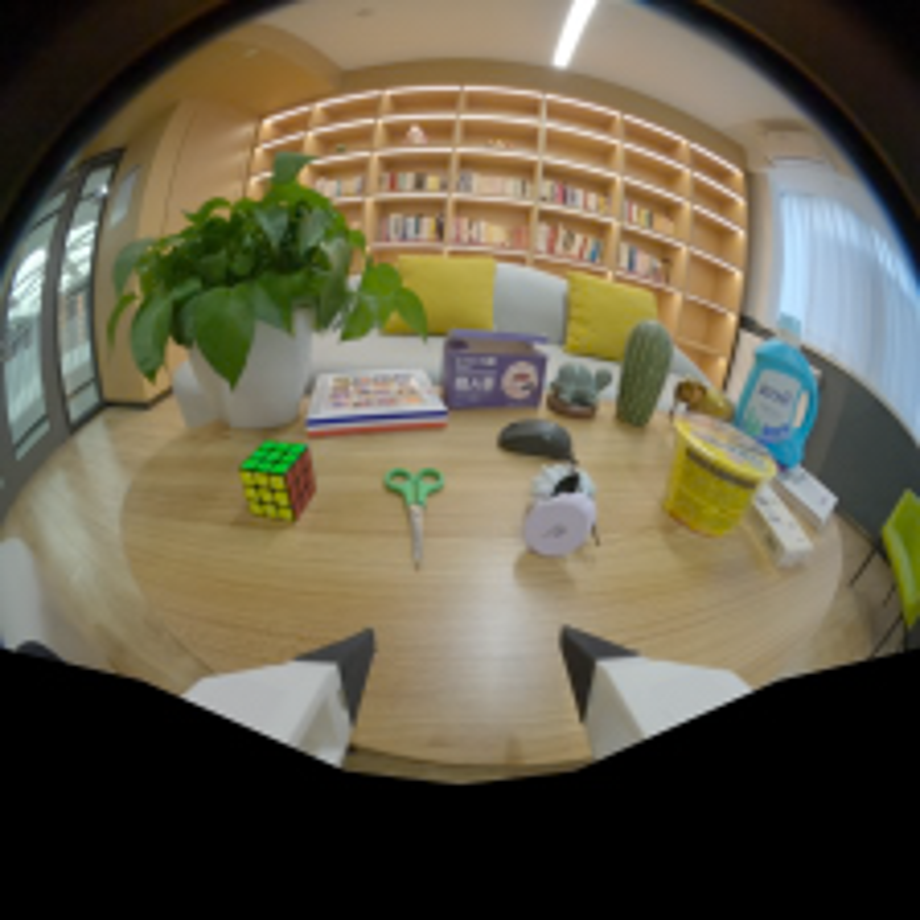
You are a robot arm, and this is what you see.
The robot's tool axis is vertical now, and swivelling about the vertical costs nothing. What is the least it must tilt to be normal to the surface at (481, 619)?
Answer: ~0°.
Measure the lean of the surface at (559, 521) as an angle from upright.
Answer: ~2°.
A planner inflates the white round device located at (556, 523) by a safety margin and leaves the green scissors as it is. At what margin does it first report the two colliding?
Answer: ~84 mm.
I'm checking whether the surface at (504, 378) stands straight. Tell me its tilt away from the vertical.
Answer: ~0°.
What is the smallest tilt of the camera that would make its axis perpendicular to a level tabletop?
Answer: ~59°.
